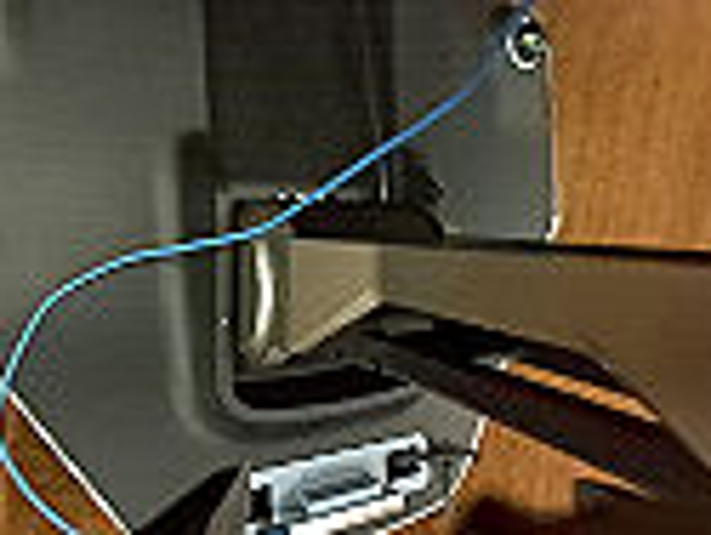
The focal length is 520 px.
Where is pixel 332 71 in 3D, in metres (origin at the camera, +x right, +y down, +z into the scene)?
(-0.023, -0.191, 0.501)

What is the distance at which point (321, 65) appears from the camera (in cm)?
49.5

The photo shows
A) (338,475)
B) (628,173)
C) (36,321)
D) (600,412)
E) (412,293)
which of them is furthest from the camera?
(628,173)

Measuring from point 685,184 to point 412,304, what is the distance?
1345 mm

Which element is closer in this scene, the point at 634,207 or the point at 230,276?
the point at 230,276

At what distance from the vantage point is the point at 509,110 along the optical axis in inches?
23.02

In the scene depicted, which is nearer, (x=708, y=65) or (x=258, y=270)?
(x=258, y=270)

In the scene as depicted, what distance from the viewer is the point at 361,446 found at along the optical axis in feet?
1.53

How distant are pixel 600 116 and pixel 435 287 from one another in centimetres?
105.9

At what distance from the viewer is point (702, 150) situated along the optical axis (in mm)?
1354

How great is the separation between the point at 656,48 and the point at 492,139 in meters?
0.90

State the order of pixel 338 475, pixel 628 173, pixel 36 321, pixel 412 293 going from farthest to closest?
pixel 628 173
pixel 338 475
pixel 36 321
pixel 412 293

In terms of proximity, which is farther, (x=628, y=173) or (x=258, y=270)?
(x=628, y=173)

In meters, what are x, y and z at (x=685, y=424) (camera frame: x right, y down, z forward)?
(0.090, 0.043, 0.149)

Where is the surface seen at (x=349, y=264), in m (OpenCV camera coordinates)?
(-0.004, -0.002, 0.284)

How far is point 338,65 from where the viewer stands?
0.51m

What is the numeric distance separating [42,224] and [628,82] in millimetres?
1213

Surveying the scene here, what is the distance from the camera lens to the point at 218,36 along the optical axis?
44.0 centimetres

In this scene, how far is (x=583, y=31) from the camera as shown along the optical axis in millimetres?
1076

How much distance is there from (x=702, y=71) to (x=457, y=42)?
1.09m

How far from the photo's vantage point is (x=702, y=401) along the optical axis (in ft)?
0.48

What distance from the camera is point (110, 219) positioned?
0.36 m

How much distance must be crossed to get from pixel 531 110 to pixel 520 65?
0.171ft
